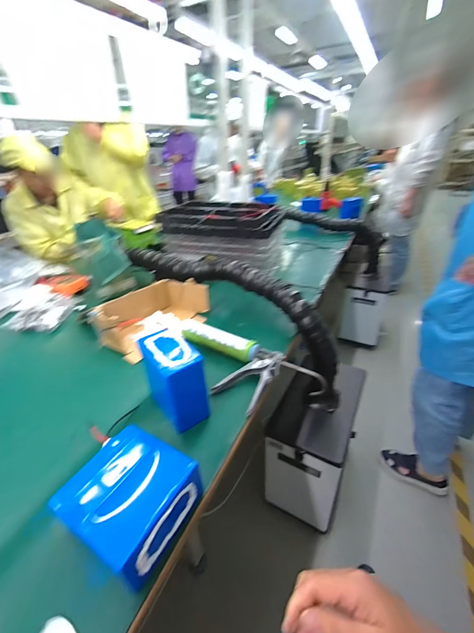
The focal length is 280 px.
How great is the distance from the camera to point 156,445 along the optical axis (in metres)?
0.438

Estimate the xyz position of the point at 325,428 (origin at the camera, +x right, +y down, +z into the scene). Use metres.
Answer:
(0.272, 0.344, 0.869)

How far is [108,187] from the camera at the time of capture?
75.29 inches

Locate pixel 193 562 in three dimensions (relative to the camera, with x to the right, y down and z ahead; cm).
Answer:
(-14.0, 78.1, 90.2)

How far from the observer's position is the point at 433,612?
90.1cm

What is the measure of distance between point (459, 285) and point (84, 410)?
1.085 metres

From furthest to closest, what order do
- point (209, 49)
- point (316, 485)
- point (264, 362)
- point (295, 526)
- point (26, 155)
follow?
point (26, 155), point (209, 49), point (295, 526), point (316, 485), point (264, 362)

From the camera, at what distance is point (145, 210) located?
2040mm

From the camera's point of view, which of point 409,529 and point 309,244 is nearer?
point 409,529

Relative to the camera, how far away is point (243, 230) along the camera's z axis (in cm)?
113.4

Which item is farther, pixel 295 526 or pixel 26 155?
pixel 26 155

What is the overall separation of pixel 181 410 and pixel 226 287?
2.115 feet

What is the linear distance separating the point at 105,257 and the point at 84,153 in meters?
1.421

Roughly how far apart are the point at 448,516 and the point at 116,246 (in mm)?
1583

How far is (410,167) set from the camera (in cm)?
203.2

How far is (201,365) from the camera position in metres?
0.515

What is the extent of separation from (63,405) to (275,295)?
0.605m

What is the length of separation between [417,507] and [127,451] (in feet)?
4.069

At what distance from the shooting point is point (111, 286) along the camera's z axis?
1.069 meters

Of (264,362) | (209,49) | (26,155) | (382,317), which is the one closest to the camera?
(264,362)

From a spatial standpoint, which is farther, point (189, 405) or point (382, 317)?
point (382, 317)

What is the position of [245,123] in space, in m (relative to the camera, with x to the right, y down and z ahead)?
(0.046, -1.016, 1.499)

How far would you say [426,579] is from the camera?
94.9 centimetres
